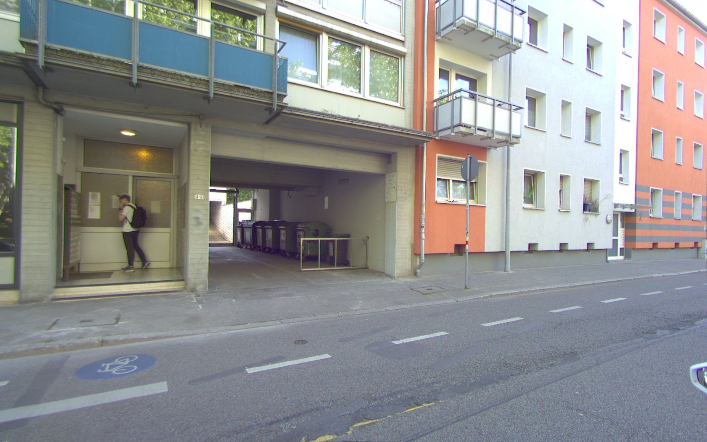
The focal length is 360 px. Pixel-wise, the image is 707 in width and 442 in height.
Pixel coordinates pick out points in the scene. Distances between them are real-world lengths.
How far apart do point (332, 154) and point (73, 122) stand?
5707mm

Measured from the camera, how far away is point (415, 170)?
10.3m

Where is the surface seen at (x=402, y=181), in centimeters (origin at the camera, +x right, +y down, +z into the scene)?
(129, -113, 1016)

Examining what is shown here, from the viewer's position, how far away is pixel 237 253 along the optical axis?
14749 mm

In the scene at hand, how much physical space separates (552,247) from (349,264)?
839 cm

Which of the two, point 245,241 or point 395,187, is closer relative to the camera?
point 395,187

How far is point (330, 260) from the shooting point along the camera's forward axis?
12445 mm

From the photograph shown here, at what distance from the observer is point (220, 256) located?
13.5 meters

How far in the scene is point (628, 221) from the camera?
16879 millimetres

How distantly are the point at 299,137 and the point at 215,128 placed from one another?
1942 mm

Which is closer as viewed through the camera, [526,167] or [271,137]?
[271,137]

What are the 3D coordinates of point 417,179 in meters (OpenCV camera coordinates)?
(1.73, -1.19, 10.22)

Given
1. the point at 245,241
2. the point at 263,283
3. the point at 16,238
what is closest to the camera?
the point at 16,238

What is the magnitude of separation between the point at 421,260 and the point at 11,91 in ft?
30.9

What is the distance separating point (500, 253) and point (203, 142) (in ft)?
32.1

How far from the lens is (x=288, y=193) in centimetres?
1771

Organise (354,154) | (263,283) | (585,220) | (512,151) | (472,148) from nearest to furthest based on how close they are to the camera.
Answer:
(263,283) → (354,154) → (472,148) → (512,151) → (585,220)

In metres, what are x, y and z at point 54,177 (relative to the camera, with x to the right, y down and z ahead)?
(-5.51, -0.81, 6.62)

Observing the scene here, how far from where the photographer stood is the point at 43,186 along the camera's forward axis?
624 cm

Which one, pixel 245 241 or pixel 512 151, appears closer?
pixel 512 151

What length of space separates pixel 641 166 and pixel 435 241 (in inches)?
524

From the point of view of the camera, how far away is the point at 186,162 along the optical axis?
7.45 meters

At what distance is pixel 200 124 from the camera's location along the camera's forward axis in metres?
7.55
